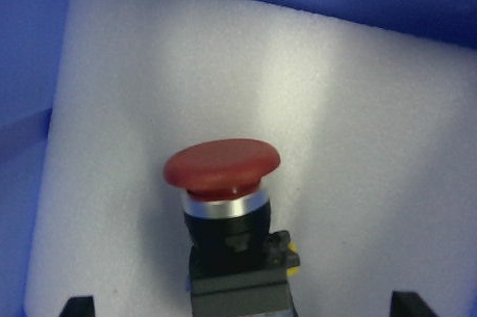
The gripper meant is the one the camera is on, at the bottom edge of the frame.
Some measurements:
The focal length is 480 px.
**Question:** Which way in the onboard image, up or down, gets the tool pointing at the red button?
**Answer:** Up.

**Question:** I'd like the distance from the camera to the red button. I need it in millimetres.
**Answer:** 153 millimetres.

